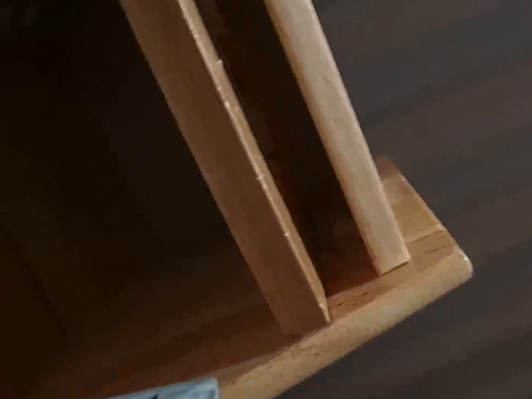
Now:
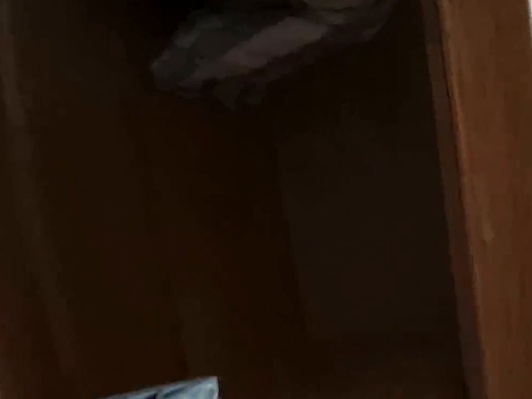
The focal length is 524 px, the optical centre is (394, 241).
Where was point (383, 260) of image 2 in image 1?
hidden
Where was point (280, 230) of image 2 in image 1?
[97, 147]
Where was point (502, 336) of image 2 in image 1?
[167, 67]
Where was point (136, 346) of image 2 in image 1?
out of view
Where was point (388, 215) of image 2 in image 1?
hidden
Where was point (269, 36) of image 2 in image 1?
out of view
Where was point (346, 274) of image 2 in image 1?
[173, 172]
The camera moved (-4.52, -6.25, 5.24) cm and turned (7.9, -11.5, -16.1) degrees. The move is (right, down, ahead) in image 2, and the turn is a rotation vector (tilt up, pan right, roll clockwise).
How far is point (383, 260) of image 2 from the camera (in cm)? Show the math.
Same point in image 1: hidden, so can't triangulate
Depth by eye ~ 42.9 cm
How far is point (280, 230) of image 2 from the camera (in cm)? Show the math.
Same point in image 1: (97, 147)
Lens distortion: too large to triangulate
Depth by eye ~ 41.4 cm
